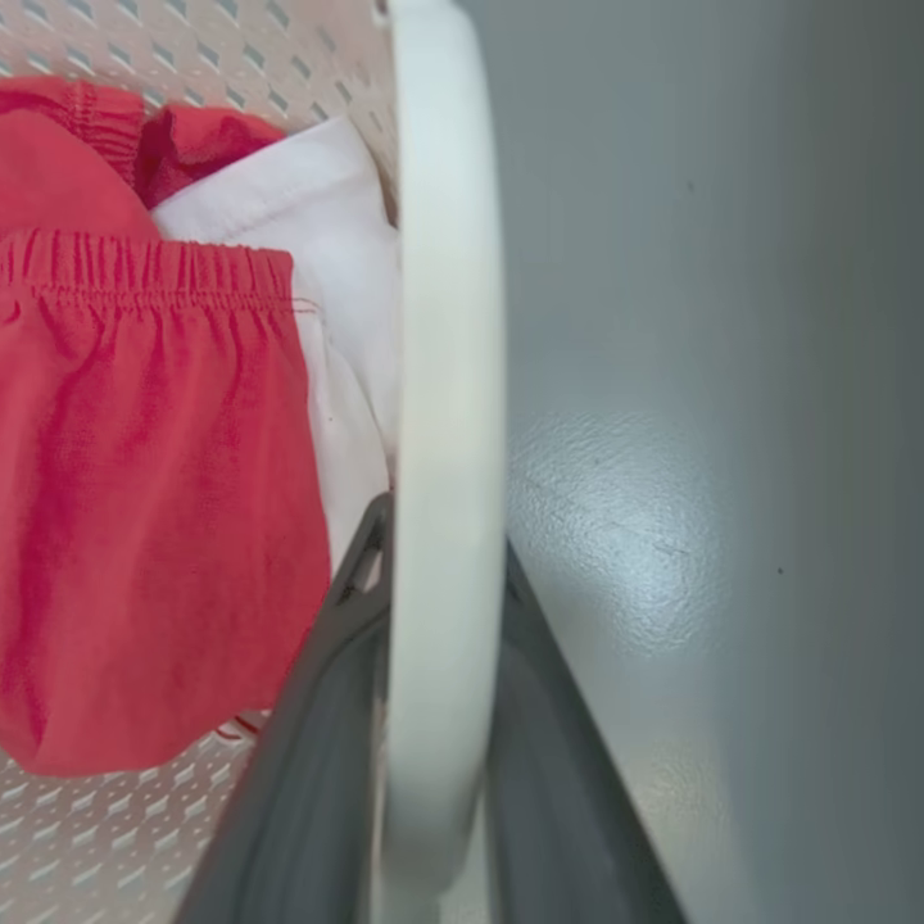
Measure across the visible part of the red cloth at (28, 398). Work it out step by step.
True size ≈ 17.0 cm
Endpoints: (21, 77), (37, 772)
Apparent size = √((37 - 21)² + (772 - 77)²) = 695 px
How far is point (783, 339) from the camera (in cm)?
19.6
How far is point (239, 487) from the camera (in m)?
0.147
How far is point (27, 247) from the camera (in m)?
0.142
